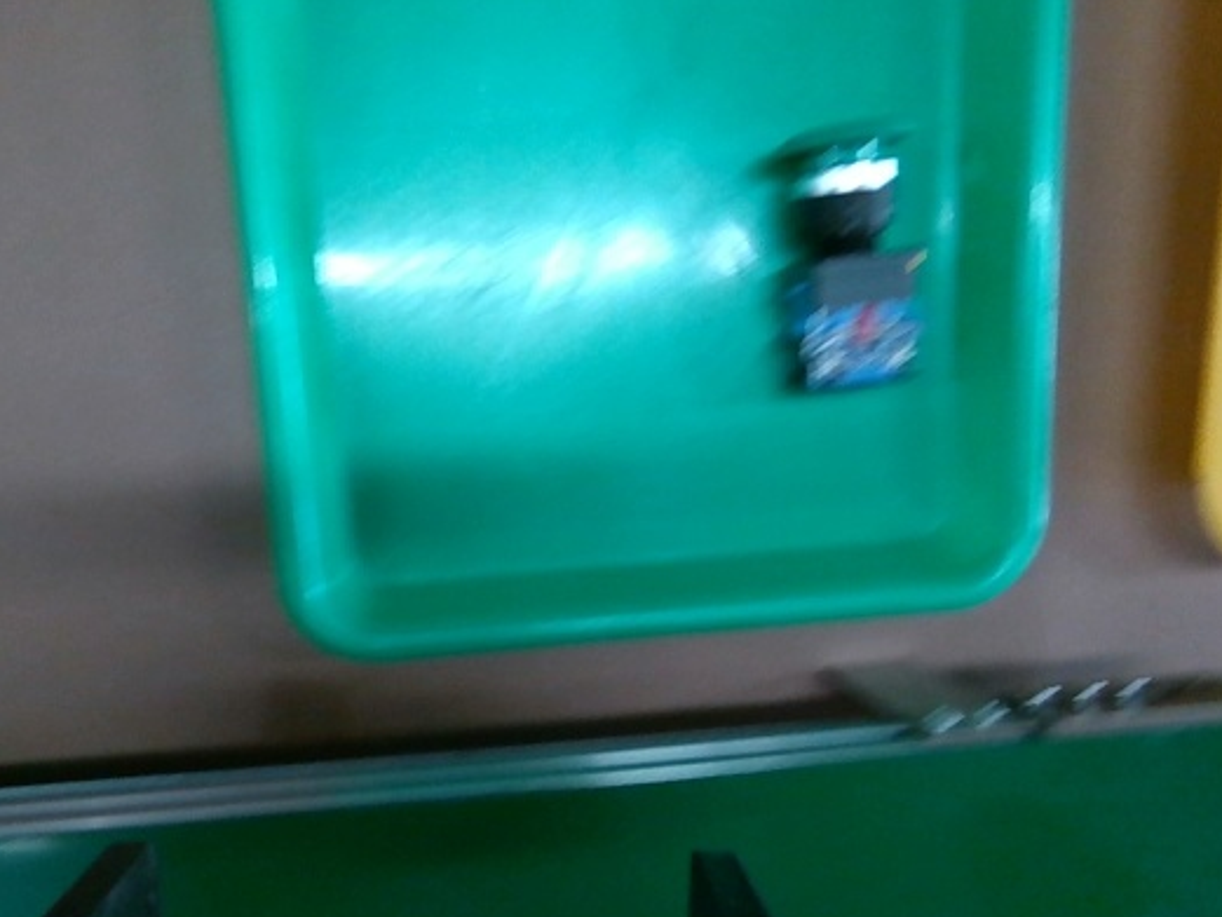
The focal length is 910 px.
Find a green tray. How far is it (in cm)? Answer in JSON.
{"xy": [545, 432], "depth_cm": 30.9}
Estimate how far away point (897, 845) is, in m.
0.27
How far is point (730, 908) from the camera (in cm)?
12.7
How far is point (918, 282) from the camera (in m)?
0.31
